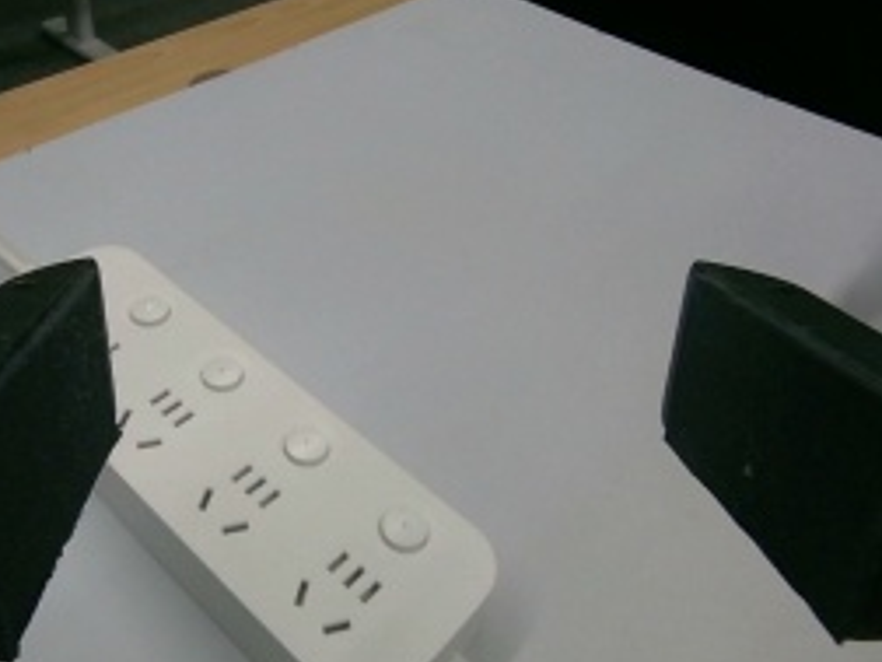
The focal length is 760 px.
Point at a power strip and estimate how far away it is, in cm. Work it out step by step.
Position in the image: (327, 558)
Opposite edges: (189, 593), (335, 413)
Span in pixels = √((335 − 189)² + (593 − 413)²) = 232 px
Real span ≈ 7.3 cm
Depth = focal length × real span / span in pixels = 760 × 7.3 / 232 = 23.9 cm
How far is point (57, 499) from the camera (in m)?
0.090
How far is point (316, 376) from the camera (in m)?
0.313
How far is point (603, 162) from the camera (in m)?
0.442
